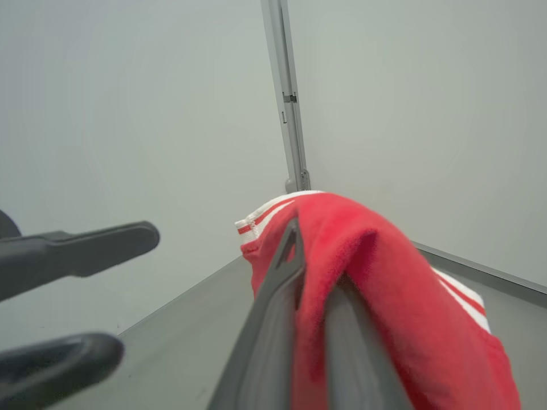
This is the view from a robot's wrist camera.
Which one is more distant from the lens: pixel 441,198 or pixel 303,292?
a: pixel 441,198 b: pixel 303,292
a
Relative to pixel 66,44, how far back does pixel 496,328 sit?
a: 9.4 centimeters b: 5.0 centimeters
a
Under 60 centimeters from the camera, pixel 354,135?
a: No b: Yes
a
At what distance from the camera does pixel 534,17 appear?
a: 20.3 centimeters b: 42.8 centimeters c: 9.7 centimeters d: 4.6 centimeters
b
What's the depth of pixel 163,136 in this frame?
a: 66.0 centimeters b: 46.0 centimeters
a
